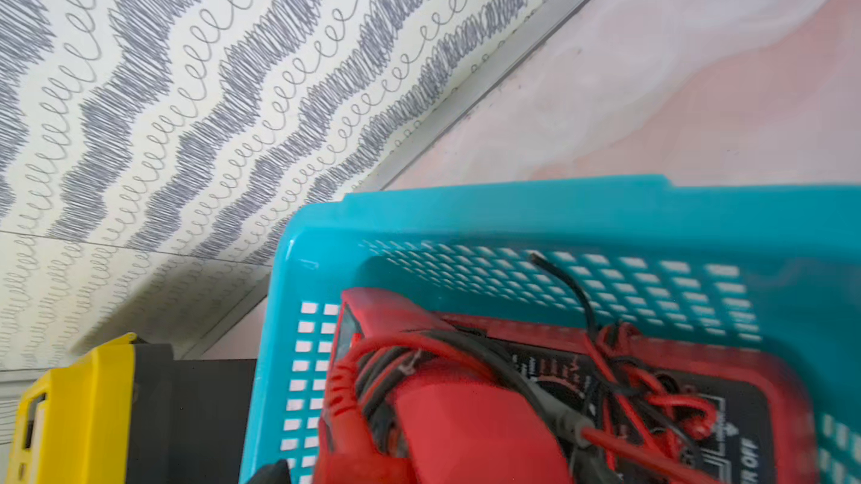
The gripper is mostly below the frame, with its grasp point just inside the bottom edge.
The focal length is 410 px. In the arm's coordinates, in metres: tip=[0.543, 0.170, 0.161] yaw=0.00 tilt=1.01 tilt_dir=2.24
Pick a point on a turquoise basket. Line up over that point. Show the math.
Turquoise basket: pixel (846, 279)
Where the gripper would land: (428, 483)
Error right in the image ~ 0.077 m
Error up in the image ~ 0.041 m
Image right, in the arm's axes = (cos(yaw), sin(yaw)) = (cos(0.00), sin(0.00)) = (1.000, 0.000)
Image up, in the arm's axes = (-sin(yaw), cos(yaw)) = (0.000, 1.000)
Move = error right * image right + error up * image up = 0.077 * (1.000, 0.000) + 0.041 * (0.000, 1.000) = (0.077, 0.041) m
Target = tip + move = (0.543, 0.170) + (0.077, 0.041) = (0.620, 0.211) m
Length of the move = sqrt(0.077**2 + 0.041**2) = 0.087 m
Lined up before moving (within 0.02 m)? 0.087 >= 0.02, so no
